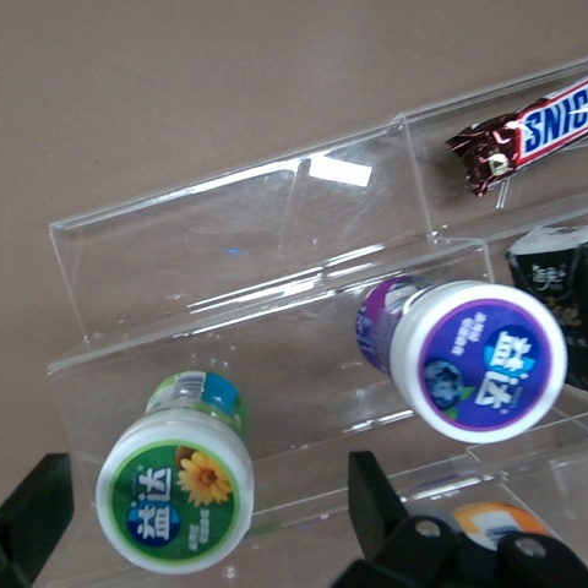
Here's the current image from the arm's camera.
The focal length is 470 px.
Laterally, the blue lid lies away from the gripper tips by 3.4 inches to the right.
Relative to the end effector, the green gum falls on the left.
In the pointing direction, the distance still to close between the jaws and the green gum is 0.2 inches.
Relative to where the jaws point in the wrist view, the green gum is 0.5 inches down.
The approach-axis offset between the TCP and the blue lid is 0.2 inches.
